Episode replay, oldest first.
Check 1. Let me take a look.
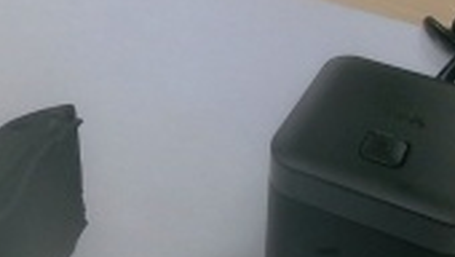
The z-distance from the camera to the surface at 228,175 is 23 centimeters.
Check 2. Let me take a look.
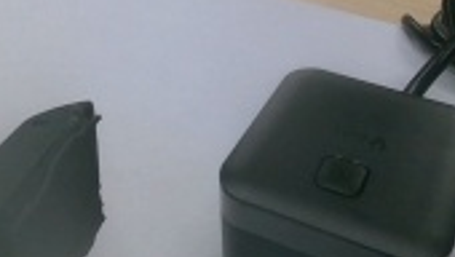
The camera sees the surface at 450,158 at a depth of 15 centimeters.
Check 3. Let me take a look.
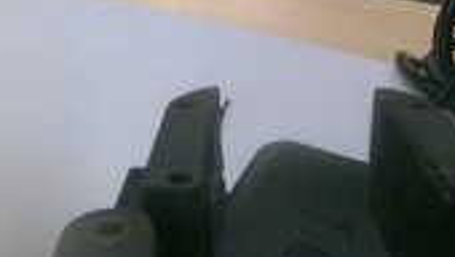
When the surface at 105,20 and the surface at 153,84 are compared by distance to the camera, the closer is the surface at 153,84.
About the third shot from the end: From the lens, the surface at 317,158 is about 16 centimeters away.
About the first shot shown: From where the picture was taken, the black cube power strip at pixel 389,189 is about 15 centimeters away.
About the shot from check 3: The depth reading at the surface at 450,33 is 25 centimeters.
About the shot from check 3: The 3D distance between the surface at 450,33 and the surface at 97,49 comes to 19 centimeters.
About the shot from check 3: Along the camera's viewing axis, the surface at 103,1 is 38 centimeters out.
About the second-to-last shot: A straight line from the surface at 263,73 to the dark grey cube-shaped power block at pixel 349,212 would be 15 centimeters long.
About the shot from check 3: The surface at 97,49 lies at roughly 34 centimeters from the camera.
